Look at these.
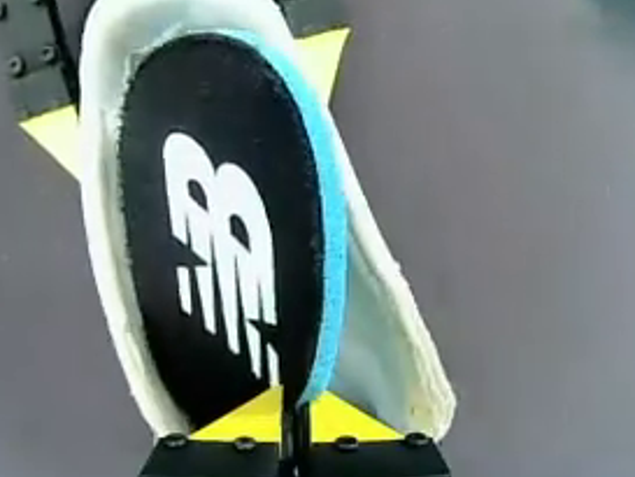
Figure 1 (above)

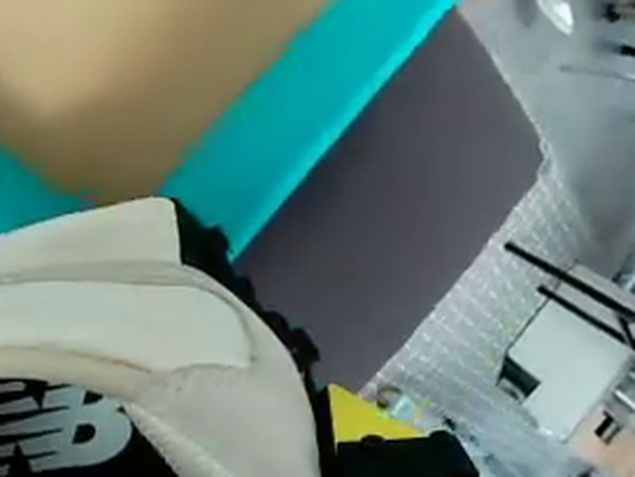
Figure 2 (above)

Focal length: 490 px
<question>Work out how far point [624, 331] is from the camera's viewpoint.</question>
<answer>roughly 144.2 centimetres</answer>
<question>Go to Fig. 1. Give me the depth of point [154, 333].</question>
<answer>roughly 12.5 centimetres</answer>
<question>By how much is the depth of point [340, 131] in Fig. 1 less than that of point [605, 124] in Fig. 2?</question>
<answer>158.6 centimetres</answer>
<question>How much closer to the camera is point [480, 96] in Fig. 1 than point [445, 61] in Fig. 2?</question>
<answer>18.6 centimetres</answer>
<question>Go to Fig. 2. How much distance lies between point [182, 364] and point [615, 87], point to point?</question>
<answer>roughly 222.1 centimetres</answer>
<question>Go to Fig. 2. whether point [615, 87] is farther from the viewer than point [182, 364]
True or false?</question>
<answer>true</answer>
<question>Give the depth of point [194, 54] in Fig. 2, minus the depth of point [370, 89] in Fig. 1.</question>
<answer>10.1 centimetres</answer>
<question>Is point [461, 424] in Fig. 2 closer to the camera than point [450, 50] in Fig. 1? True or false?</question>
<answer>false</answer>
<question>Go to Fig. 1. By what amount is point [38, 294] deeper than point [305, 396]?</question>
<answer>roughly 8.1 centimetres</answer>
